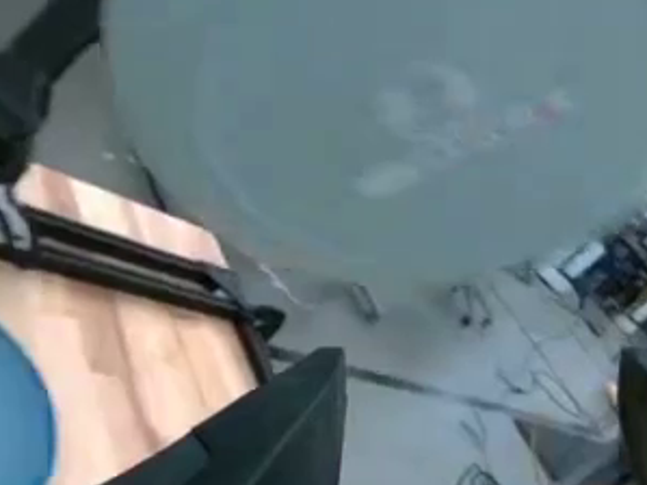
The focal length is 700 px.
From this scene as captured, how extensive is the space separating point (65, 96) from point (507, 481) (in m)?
2.46

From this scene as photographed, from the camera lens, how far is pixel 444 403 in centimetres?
324.1

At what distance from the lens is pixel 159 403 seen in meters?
0.72

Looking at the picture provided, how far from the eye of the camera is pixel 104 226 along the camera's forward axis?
869 millimetres

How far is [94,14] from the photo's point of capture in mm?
621

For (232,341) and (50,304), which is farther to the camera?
(232,341)

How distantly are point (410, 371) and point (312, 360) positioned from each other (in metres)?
3.24

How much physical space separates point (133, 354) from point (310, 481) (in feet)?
2.27

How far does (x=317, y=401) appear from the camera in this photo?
8.4 cm

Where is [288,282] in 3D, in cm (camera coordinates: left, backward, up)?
(13.6, -303.9, -17.1)

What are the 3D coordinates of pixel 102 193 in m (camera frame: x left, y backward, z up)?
(0.272, -0.922, 0.061)

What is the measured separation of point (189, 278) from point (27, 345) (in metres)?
0.27

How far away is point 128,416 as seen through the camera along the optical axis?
0.68m

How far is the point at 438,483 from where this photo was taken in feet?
8.78

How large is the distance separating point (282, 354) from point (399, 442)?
57.9 cm

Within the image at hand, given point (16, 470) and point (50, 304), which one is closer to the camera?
point (16, 470)

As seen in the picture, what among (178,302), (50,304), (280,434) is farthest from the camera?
(178,302)

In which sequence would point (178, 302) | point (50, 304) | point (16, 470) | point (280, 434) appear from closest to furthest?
point (280, 434) → point (16, 470) → point (50, 304) → point (178, 302)

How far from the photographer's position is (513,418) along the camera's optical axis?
3732 mm

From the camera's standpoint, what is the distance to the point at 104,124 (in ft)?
9.51

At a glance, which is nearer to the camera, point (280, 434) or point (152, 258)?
point (280, 434)

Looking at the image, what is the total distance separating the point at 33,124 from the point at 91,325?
0.21m

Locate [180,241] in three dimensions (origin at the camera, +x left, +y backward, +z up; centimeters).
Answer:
(18.6, -97.0, 0.1)
